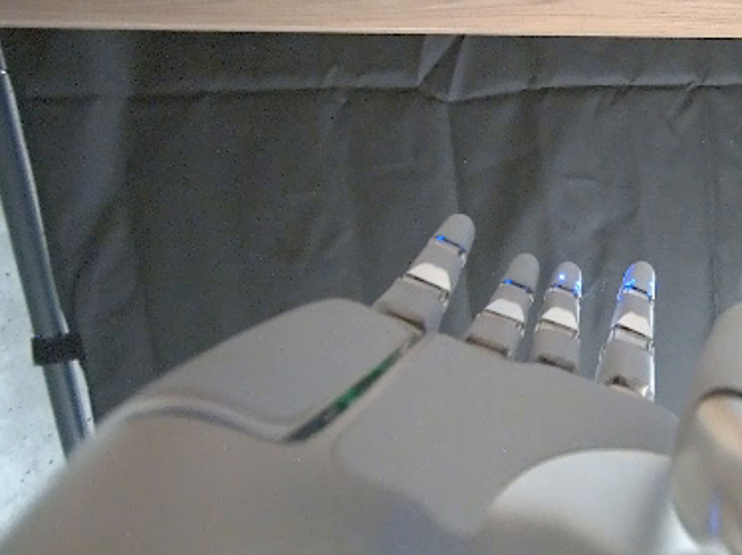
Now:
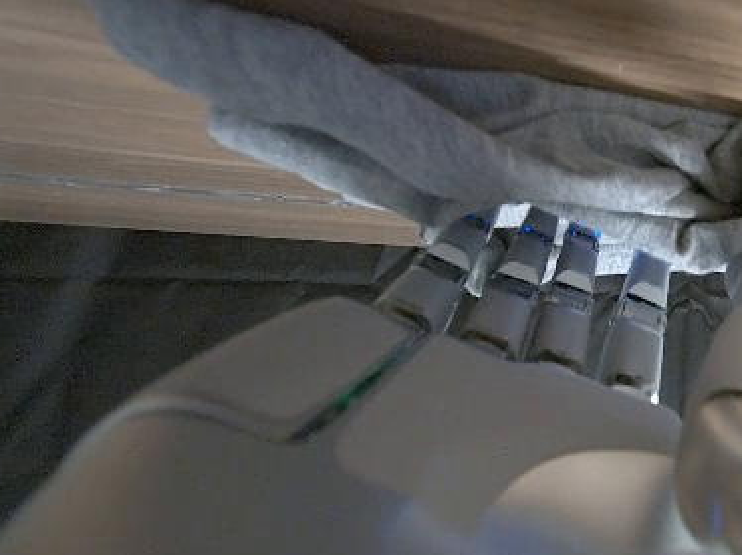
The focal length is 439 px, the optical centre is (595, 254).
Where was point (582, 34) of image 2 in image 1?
out of view
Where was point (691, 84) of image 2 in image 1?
out of view
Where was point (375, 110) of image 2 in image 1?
out of view
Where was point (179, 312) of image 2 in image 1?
[220, 129]
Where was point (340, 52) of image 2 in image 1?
out of view
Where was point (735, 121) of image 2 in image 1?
out of view
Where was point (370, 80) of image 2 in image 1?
out of view
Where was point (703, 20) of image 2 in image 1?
out of view
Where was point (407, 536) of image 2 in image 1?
moved
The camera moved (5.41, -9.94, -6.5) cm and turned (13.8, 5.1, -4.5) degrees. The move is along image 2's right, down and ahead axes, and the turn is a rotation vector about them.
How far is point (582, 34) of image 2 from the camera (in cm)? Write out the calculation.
Match in image 1: out of view, so can't triangulate
Estimated depth ≈ 9.8 cm
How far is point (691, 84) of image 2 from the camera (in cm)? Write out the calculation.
Match in image 1: out of view, so can't triangulate
Estimated depth ≈ 11.8 cm
